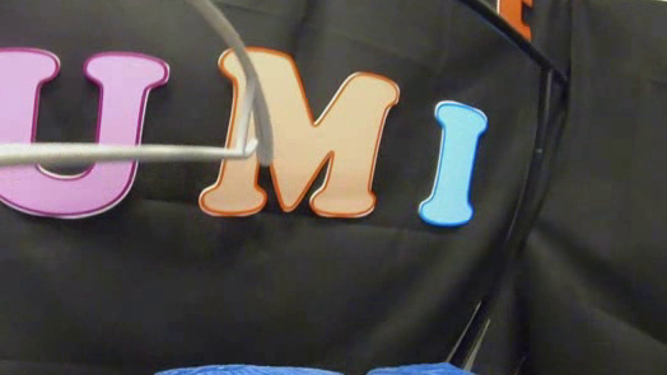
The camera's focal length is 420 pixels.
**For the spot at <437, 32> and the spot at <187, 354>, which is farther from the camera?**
The spot at <437, 32>

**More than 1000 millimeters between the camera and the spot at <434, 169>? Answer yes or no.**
No

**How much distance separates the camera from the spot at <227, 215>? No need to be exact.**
~588 millimeters

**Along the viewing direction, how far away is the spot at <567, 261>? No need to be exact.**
~800 millimeters

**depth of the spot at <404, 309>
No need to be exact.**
~777 millimeters

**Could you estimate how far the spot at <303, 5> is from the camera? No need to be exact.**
~617 millimeters

